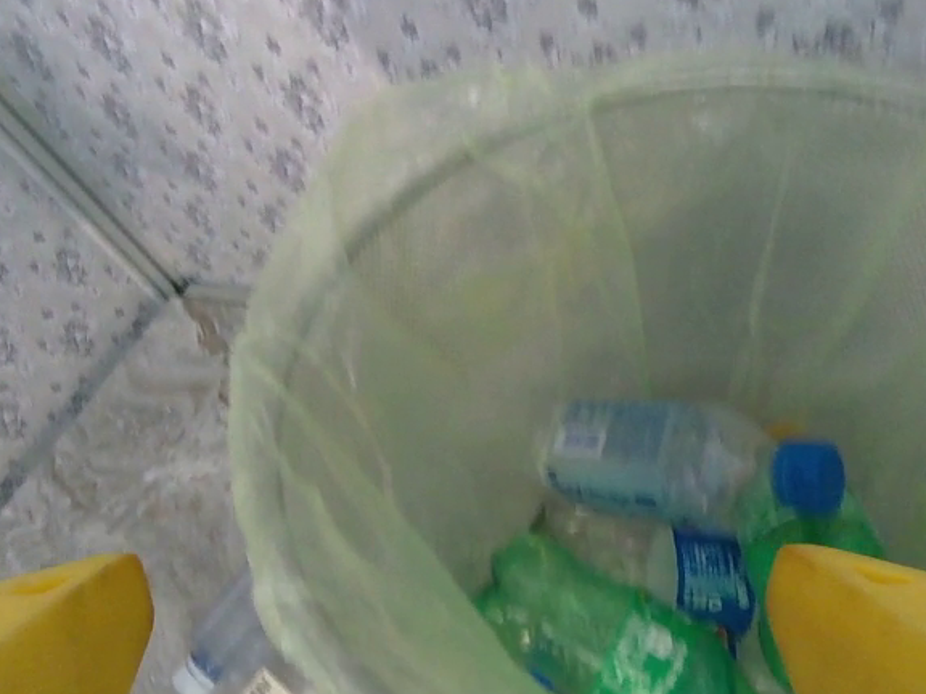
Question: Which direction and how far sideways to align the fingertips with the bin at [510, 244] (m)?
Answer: right 0.027 m

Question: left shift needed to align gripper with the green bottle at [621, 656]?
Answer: no

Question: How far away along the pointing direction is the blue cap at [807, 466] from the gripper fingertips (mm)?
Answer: 151 mm

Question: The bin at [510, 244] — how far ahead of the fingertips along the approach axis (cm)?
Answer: 22.5 cm

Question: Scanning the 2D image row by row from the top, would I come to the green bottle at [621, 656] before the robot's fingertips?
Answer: no

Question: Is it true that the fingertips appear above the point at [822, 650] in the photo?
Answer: yes

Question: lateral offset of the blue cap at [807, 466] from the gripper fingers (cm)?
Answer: right 15.3 cm

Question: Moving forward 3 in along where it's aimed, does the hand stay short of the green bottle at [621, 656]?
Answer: yes

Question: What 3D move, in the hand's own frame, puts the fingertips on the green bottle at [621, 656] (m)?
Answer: right 0.075 m / down 0.177 m / forward 0.125 m

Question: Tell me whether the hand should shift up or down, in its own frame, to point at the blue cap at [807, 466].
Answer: down

